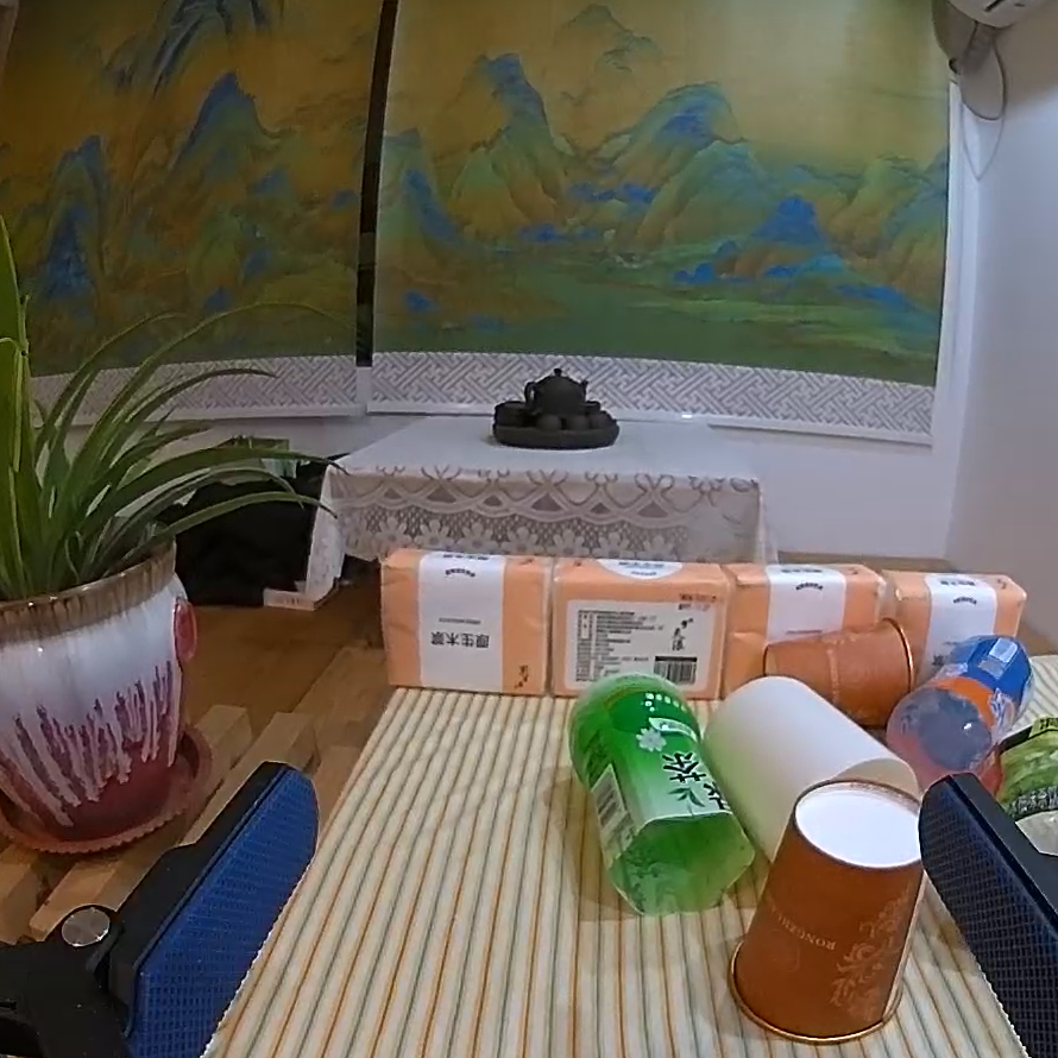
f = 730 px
Prompt: An instruction says 'move ___ from the white cup @ (x=813, y=755) to reach the potted plant' in the camera's view. Which word would make it wrong, right or left?
Response: right

Prompt: The green tea bottle @ (x=659, y=797) is not as close as the potted plant to which side edge of the photo, left or right?
Response: left

Prompt: Drag the white cup @ (x=813, y=755) horizontally toward the nearest side edge of the frame. Which of its sides is at the front, right or left?
Response: right

Prompt: Measuring horizontal pixel position from the image's left edge, is the orange paper cup @ (x=827, y=915) farther from that edge than the green tea bottle @ (x=659, y=797)?
Response: yes

